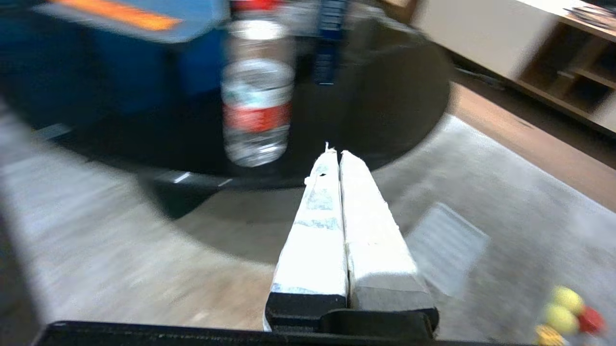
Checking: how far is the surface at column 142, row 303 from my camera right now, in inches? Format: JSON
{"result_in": 27.2}
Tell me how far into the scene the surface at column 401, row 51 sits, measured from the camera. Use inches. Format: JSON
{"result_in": 29.3}
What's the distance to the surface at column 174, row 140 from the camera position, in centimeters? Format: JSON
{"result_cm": 43.7}
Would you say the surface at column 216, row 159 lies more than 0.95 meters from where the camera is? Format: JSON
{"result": false}
